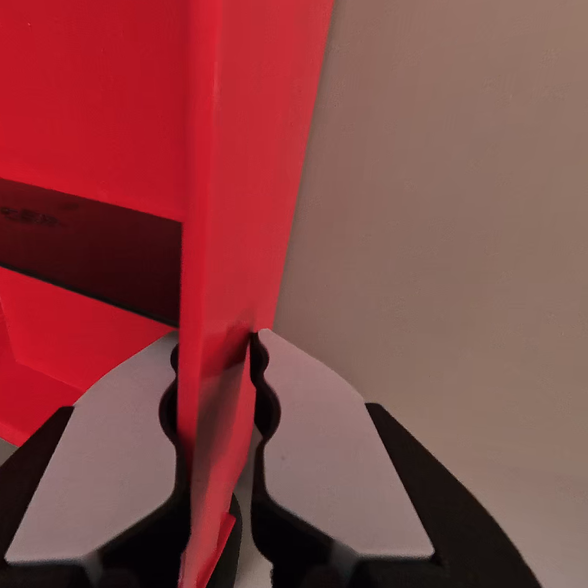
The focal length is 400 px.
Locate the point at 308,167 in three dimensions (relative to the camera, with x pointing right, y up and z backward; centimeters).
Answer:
(0.3, 4.3, -15.9)

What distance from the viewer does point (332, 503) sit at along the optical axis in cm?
6.9

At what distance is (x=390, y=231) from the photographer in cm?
15.9

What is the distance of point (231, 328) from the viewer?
0.357 feet

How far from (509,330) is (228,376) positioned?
4.12 inches

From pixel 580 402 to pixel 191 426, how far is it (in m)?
0.144

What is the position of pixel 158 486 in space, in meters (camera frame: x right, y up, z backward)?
(-0.025, -0.036, -0.066)

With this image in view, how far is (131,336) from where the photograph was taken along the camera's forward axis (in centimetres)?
20.0

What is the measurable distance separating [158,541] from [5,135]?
0.201m

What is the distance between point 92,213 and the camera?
0.162m

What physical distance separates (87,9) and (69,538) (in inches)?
7.03

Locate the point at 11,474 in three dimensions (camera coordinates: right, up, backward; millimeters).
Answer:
(-55, -35, -64)

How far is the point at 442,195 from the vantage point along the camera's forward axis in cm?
15.1

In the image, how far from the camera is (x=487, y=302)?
0.518ft

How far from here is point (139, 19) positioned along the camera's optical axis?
0.495 feet

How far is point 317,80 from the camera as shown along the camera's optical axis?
14.1 centimetres

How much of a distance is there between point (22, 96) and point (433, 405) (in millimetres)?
223
